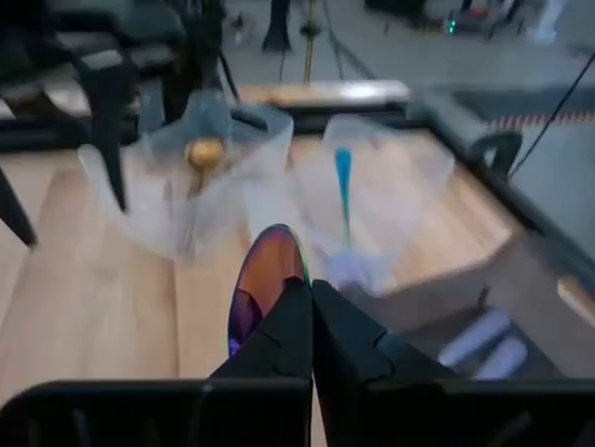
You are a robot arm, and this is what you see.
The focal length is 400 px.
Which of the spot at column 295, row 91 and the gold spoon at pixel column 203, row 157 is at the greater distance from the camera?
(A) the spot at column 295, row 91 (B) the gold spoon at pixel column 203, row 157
A
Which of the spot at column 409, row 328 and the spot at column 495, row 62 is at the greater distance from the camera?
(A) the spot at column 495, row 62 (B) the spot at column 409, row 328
A
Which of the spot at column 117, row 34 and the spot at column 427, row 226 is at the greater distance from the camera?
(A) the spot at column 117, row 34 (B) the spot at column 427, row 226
B
